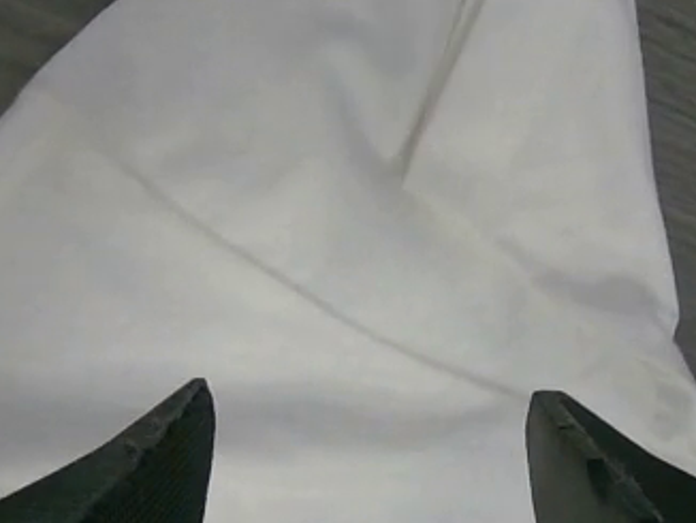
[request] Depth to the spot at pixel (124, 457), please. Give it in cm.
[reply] 10.6 cm, roughly.
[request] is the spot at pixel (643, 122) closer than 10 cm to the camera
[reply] no
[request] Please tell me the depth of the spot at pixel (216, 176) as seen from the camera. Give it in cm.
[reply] Close to 23.6 cm.
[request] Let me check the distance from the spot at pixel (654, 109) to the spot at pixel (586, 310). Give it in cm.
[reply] Somewhere around 6.6 cm.
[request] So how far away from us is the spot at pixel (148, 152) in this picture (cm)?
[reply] It's 23.2 cm away.
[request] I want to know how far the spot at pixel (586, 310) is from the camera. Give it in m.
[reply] The camera is 0.266 m from the spot at pixel (586, 310).
